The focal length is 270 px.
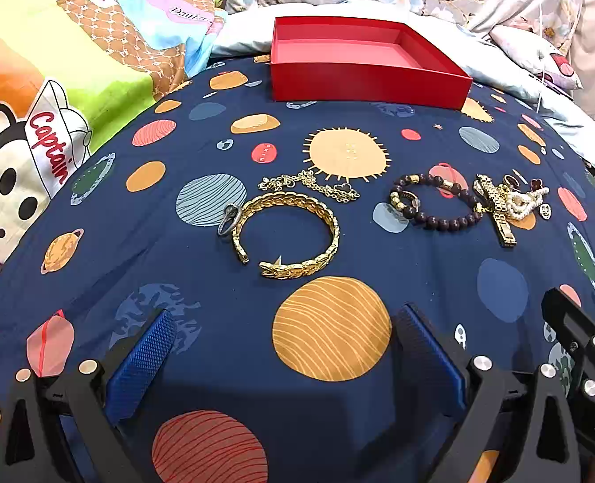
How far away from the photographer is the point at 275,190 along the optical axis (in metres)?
0.175

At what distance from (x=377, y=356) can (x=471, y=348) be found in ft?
0.165

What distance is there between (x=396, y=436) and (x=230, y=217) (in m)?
0.143

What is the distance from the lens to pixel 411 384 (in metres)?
0.100

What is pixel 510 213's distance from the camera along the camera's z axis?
0.156 metres

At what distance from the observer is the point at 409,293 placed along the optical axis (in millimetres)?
129

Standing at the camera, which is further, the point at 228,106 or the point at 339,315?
the point at 228,106

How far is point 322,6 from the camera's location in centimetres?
83.0

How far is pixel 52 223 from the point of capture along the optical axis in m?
0.158

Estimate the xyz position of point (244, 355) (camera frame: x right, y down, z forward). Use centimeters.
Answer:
(-2.2, 5.0, 11.0)

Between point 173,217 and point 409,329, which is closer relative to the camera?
point 409,329

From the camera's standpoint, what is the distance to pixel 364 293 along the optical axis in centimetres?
12.9

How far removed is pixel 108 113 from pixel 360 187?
11.47 inches

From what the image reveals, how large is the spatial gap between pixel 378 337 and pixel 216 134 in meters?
0.210

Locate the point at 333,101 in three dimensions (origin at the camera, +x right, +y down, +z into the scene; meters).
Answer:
(0.041, -0.153, 0.269)

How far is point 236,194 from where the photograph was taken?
0.173 m

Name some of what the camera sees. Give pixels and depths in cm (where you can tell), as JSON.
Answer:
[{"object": "thin gold chain", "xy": [310, 182]}, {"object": "empty red box", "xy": [366, 81], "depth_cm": 24.7}, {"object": "dark bead bracelet", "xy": [434, 201]}, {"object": "gold watch", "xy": [504, 231], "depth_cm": 14.8}, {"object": "cartoon monkey quilt", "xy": [17, 116]}, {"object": "pearl strand", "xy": [524, 201]}]

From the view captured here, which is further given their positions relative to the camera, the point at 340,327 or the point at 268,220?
the point at 268,220
